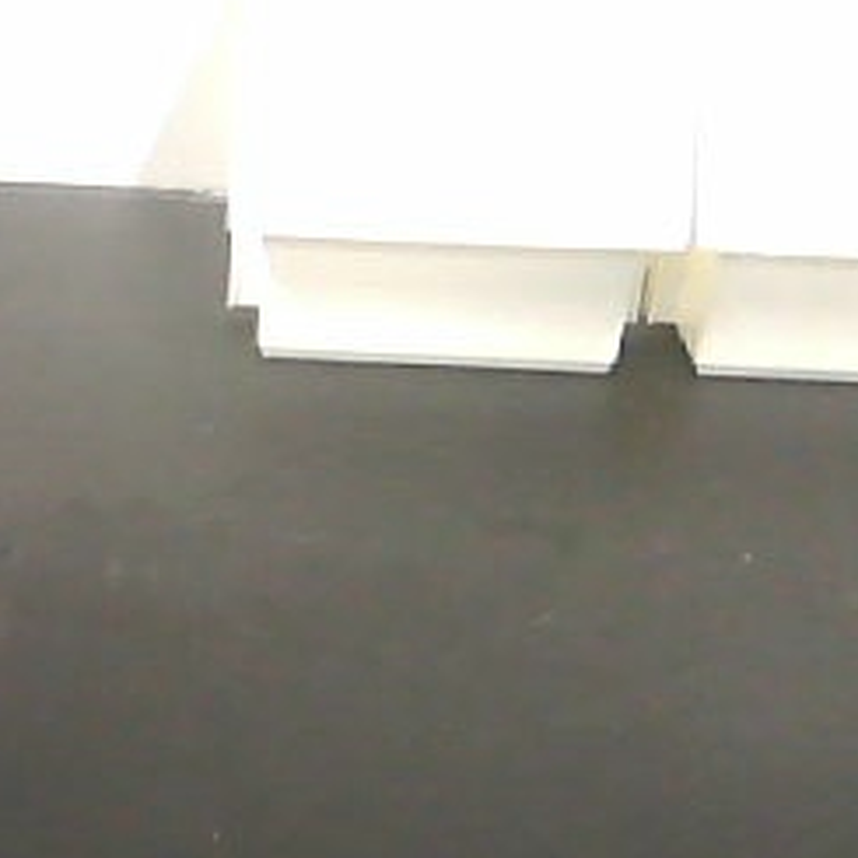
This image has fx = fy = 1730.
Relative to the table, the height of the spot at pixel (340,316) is 1.8 cm.
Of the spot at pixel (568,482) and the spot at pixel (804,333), the spot at pixel (804,333) is higher.
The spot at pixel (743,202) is 6.6 cm above the table.
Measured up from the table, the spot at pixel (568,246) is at 5.4 cm.
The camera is 23.6 cm above the table.
